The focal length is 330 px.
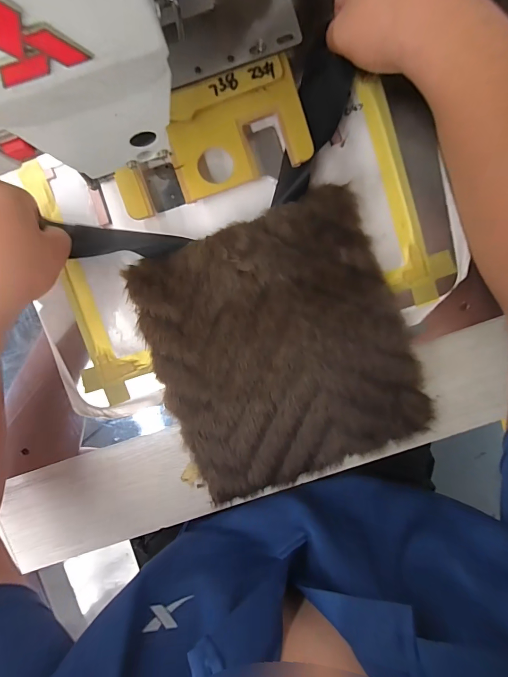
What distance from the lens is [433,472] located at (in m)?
0.533

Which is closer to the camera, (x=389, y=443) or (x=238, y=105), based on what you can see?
(x=238, y=105)

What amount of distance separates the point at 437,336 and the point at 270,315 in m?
0.178

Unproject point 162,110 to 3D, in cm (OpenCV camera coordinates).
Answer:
(-5.5, -13.6, 19.9)

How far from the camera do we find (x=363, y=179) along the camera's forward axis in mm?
327

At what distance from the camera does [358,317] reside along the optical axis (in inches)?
12.88

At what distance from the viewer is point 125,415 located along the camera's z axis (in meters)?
0.348

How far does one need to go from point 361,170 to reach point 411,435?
10.85 inches

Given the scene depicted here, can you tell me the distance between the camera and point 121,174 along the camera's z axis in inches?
11.89

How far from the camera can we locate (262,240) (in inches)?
12.19

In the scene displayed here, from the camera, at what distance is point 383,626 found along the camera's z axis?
0.656 ft

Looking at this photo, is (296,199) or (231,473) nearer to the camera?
(296,199)

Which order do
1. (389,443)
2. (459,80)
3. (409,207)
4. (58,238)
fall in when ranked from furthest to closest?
(389,443), (409,207), (58,238), (459,80)

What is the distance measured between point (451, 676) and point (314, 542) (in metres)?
0.136

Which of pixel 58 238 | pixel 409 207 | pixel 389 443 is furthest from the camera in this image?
pixel 389 443

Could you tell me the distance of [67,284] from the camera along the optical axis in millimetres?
337

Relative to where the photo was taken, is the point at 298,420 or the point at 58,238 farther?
the point at 298,420

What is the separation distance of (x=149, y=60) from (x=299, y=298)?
0.215 m

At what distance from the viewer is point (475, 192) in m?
0.256

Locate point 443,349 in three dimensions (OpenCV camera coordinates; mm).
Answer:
(203, 11, 358)

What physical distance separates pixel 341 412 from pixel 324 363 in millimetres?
57

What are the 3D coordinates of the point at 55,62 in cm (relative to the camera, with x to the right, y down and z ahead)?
(-8.2, -11.4, 13.7)

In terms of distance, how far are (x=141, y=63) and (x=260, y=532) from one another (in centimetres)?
37.7
